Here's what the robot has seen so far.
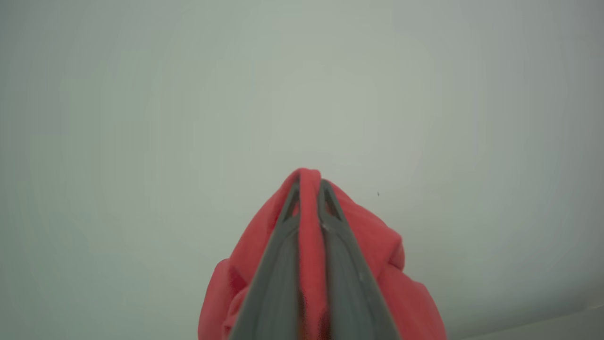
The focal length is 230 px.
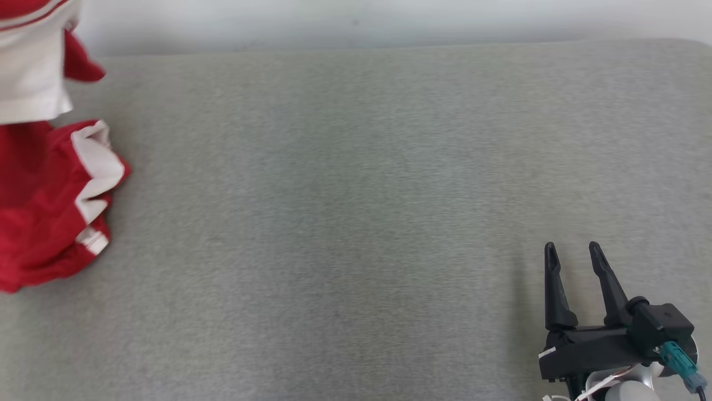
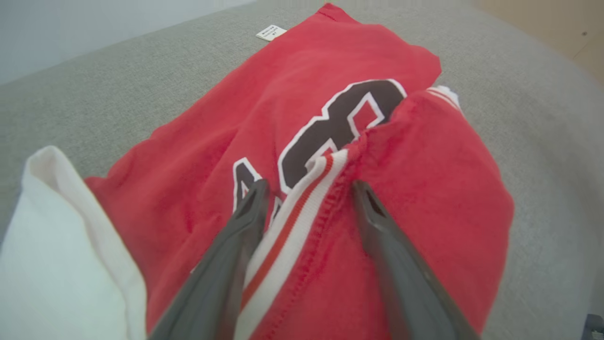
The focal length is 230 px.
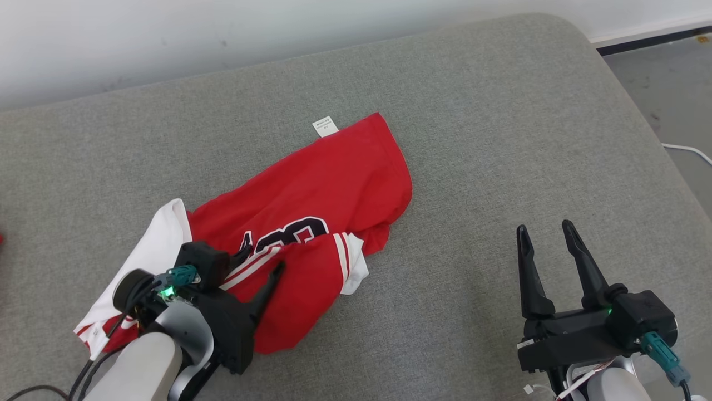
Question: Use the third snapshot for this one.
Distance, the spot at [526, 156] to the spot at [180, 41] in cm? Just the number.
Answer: 36.7

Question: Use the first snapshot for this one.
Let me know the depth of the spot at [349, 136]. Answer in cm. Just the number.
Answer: 43.2

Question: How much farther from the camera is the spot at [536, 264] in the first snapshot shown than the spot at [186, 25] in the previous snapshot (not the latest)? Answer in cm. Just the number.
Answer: 23.2

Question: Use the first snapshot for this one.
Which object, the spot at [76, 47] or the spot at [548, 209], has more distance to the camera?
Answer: spot at [548, 209]

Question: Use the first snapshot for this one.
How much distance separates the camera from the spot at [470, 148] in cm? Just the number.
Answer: 44.5

